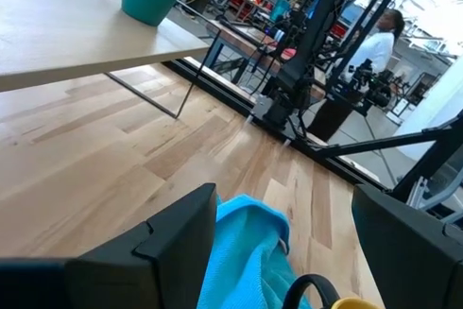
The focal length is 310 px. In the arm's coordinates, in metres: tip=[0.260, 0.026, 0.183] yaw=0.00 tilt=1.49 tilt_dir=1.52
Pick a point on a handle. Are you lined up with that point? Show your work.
Handle: at (329, 295)
Where the gripper would land, going straight down: below the image
Gap right in the image ≈ 0.118 m
Gap up in the image ≈ 0.087 m
Image right, in the arm's axes = (cos(yaw), sin(yaw)) = (cos(0.00), sin(0.00)) = (1.000, 0.000)
Image up, in the arm's axes = (-sin(yaw), cos(yaw)) = (0.000, 1.000)
Move = gap right × image right + gap up × image up = 0.118 × (1.000, 0.000) + 0.087 × (0.000, 1.000) = (0.118, 0.087) m
Goal = tip + move = (0.260, 0.026) + (0.118, 0.087) = (0.378, 0.113) m
Length of the move = √(0.118² + 0.087²) = 0.147 m
Lined up (within 0.02 m)? 0.147 ≥ 0.02, so no
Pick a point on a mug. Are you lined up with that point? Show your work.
Mug: at (300, 285)
Where the gripper would land, going straight down: below the image
Gap right in the image ≈ 0.109 m
Gap up in the image ≈ 0.112 m
Image right, in the arm's axes = (cos(yaw), sin(yaw)) = (cos(0.00), sin(0.00)) = (1.000, 0.000)
Image up, in the arm's axes = (-sin(yaw), cos(yaw)) = (0.000, 1.000)
Move = gap right × image right + gap up × image up = 0.109 × (1.000, 0.000) + 0.112 × (0.000, 1.000) = (0.109, 0.112) m
Goal = tip + move = (0.260, 0.026) + (0.109, 0.112) = (0.369, 0.138) m
Length of the move = √(0.109² + 0.112²) = 0.156 m
Lined up (within 0.02 m)? 0.156 ≥ 0.02, so no
